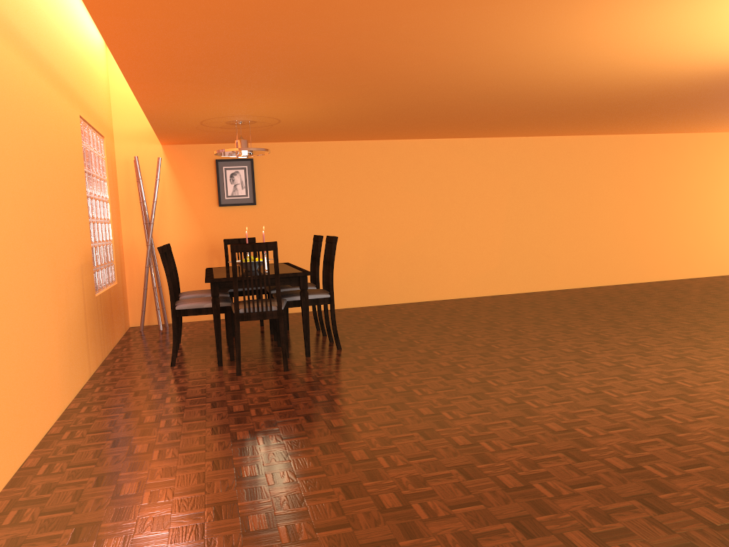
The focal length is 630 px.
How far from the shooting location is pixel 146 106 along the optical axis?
13.5 feet

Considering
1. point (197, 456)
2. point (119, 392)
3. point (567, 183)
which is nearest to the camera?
point (197, 456)

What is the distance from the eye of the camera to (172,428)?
9.46 ft

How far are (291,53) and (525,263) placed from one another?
4625mm

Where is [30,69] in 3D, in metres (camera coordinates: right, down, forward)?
(-1.64, -1.00, 3.10)

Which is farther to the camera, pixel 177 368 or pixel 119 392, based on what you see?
pixel 177 368

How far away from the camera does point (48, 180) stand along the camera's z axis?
3305 mm

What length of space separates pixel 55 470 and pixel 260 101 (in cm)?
261

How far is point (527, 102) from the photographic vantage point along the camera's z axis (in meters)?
4.76

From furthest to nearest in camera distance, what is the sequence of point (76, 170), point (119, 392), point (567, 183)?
1. point (567, 183)
2. point (76, 170)
3. point (119, 392)

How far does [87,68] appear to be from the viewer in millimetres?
4763

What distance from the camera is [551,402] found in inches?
117

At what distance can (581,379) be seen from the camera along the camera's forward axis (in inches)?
131

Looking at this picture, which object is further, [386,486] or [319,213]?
[319,213]

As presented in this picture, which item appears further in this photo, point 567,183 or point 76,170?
point 567,183

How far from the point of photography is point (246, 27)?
260 centimetres

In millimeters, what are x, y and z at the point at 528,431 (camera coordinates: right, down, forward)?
(675, 649, 2598)

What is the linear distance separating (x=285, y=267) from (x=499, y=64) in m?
2.17

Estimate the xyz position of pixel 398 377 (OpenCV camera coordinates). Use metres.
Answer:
(0.19, 0.59, 3.60)

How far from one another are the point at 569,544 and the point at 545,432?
889 mm

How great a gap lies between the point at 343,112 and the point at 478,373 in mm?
2266

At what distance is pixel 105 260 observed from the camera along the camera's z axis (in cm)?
501

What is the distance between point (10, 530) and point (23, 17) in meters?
2.38
